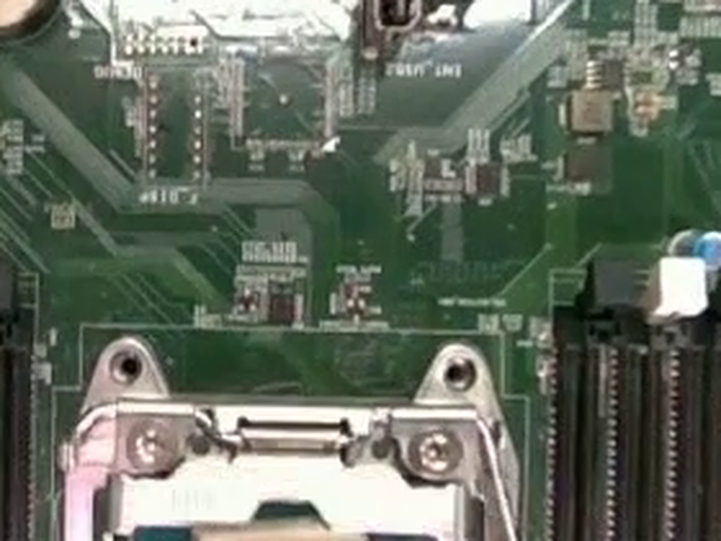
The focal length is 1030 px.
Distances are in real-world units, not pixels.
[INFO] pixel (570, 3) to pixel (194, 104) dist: 65mm
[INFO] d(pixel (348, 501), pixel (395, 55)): 75mm
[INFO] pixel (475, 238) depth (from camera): 179mm
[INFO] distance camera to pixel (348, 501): 166mm
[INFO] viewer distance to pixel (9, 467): 163mm
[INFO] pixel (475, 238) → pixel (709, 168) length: 41mm
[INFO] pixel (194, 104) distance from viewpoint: 173mm
